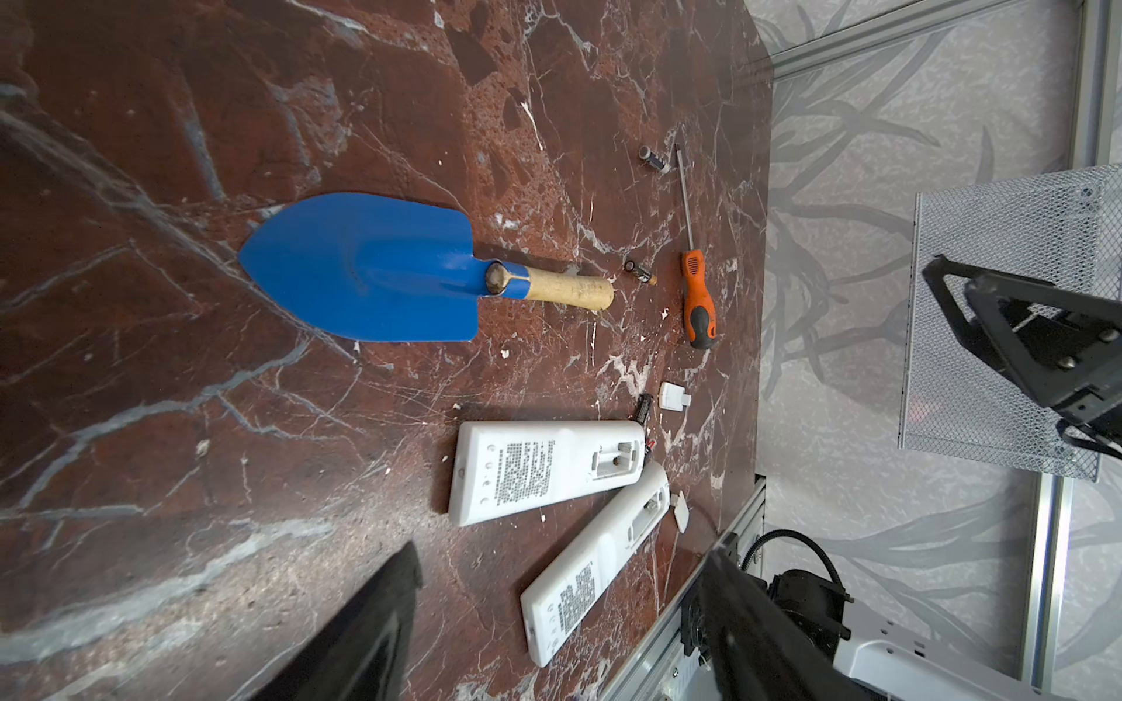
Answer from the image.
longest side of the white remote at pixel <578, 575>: 179 millimetres.
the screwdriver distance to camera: 426 millimetres.
